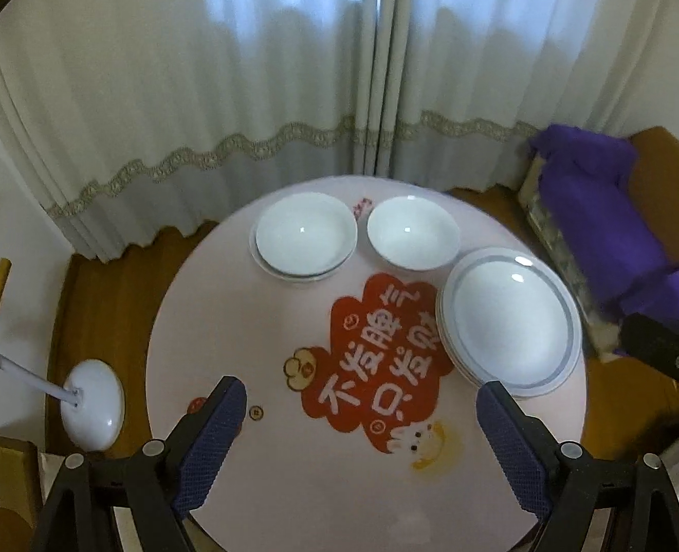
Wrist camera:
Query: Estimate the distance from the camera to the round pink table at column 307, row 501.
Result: 11.4 inches.
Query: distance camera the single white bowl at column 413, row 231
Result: 17.9 inches.
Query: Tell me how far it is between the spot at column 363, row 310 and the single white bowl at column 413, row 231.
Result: 5.4 inches.
